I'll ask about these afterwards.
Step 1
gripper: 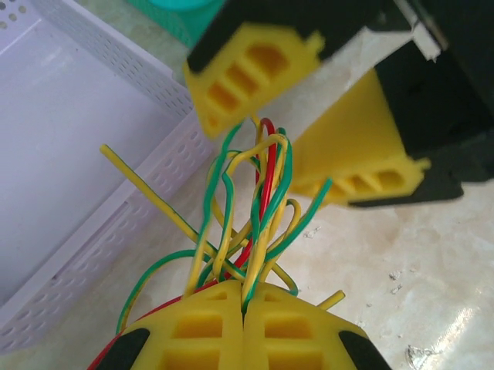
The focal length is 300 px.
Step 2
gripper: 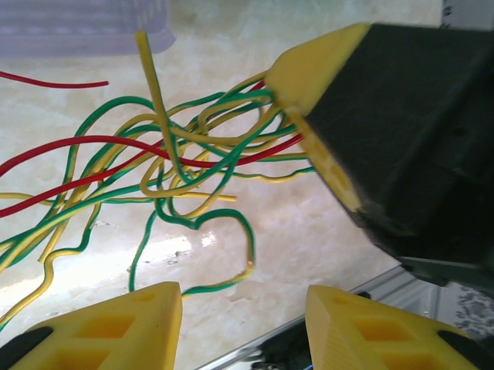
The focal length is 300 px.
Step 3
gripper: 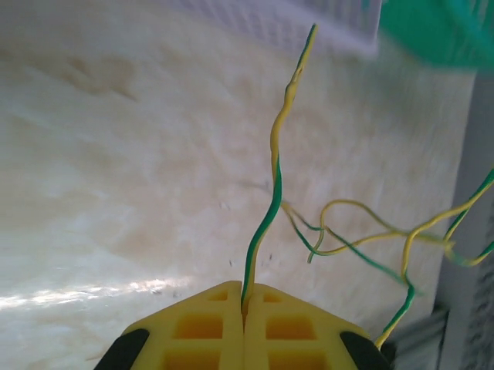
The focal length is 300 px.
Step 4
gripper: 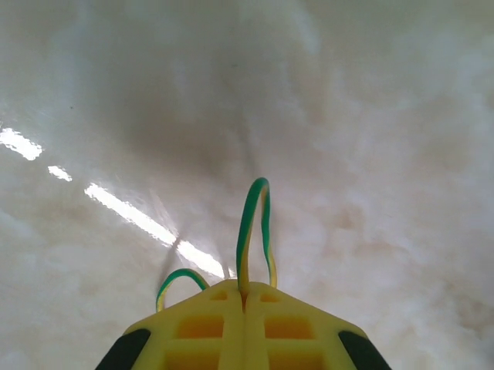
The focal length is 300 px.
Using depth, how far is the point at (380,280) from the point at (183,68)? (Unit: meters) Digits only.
0.146
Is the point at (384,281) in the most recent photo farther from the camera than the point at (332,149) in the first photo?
yes
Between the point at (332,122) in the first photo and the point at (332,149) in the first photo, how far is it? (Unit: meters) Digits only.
0.015
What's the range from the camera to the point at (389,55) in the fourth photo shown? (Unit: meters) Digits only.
0.111
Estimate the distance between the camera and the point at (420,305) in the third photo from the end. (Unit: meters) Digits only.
0.570
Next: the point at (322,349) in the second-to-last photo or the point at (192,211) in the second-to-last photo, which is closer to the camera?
point at (322,349) in the second-to-last photo
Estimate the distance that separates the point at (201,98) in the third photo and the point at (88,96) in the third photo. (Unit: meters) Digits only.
0.079
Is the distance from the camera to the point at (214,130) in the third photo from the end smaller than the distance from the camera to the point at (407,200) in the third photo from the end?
no
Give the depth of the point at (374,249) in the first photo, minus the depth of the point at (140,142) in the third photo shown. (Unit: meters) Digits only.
0.037
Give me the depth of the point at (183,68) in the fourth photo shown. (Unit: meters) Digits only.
0.099
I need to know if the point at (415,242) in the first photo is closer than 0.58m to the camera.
yes
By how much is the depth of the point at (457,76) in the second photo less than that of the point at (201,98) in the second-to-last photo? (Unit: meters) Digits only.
0.150
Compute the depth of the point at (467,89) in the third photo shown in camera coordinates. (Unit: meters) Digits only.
0.512
